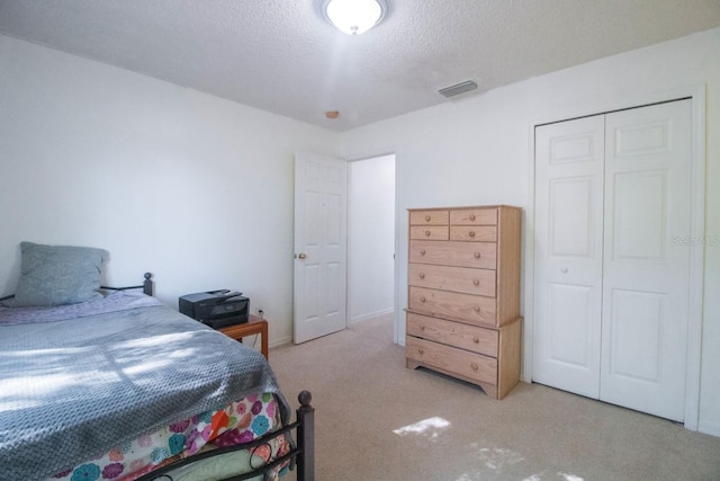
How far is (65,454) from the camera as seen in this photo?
0.85 meters

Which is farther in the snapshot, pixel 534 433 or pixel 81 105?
pixel 81 105

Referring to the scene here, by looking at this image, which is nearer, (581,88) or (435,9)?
(435,9)

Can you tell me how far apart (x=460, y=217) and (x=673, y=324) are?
150 centimetres

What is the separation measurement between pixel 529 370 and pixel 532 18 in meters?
2.49

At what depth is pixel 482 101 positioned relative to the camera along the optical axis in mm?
2900

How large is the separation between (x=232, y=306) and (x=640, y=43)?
135 inches

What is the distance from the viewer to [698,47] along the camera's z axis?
6.59ft

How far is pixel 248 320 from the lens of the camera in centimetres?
274

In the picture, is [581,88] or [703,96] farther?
[581,88]

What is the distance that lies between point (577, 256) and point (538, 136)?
0.98 meters

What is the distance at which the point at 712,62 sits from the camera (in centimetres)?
197

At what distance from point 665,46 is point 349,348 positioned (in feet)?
11.2

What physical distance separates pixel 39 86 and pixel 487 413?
374 cm

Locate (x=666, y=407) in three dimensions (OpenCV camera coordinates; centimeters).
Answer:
(200, 109, 212)

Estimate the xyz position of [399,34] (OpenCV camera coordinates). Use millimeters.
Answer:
(251, -1295, 2049)

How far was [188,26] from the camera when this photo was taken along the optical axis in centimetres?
199

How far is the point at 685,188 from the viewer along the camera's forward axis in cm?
205

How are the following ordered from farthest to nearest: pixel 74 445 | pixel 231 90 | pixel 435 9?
1. pixel 231 90
2. pixel 435 9
3. pixel 74 445

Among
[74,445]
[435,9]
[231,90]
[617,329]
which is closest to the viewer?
[74,445]

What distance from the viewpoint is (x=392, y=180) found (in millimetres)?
4906

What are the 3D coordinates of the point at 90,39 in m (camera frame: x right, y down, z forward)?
(-1.78, -1.32, 2.15)

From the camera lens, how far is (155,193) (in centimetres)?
269
